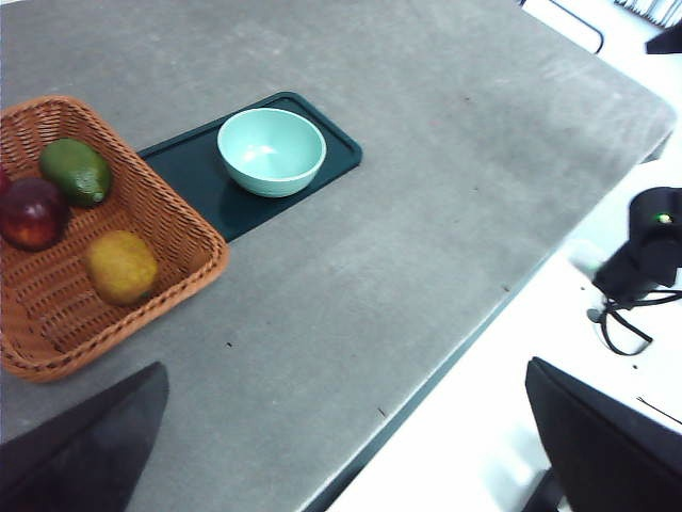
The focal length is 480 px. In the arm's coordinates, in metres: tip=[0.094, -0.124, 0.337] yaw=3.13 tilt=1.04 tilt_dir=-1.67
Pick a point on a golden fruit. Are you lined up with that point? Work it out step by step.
Golden fruit: at (123, 268)
Where the gripper would land, going straight down: below the picture
Error right in the picture ≈ -0.164 m
Error up in the picture ≈ 0.205 m
Picture right, in the arm's axes = (cos(yaw), sin(yaw)) = (cos(3.13), sin(3.13)) = (-1.000, 0.012)
Picture up, in the arm's axes = (-sin(yaw), cos(yaw)) = (-0.012, -1.000)
Move = error right × picture right + error up × picture up = -0.164 × (-1.000, 0.012) + 0.205 × (-0.012, -1.000) = (0.162, -0.207) m
Goal = tip + move = (0.094, -0.124) + (0.162, -0.207) = (0.256, -0.331) m
Length of the move = √(0.162² + (-0.207)²) = 0.263 m
Lined up (within 0.02 m)? 0.263 ≥ 0.02, so no
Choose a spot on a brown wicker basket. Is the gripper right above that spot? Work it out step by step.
Brown wicker basket: at (182, 219)
Where the gripper would land, going straight down: below the picture
Error right in the picture ≈ -0.125 m
Error up in the picture ≈ 0.265 m
Picture right, in the arm's axes = (cos(yaw), sin(yaw)) = (cos(3.13), sin(3.13)) = (-1.000, 0.012)
Picture up, in the arm's axes = (-sin(yaw), cos(yaw)) = (-0.012, -1.000)
Move = error right × picture right + error up × picture up = -0.125 × (-1.000, 0.012) + 0.265 × (-0.012, -1.000) = (0.122, -0.267) m
Goal = tip + move = (0.094, -0.124) + (0.122, -0.267) = (0.216, -0.391) m
Length of the move = √(0.122² + (-0.267)²) = 0.294 m
Lined up (within 0.02 m)? 0.294 ≥ 0.02, so no
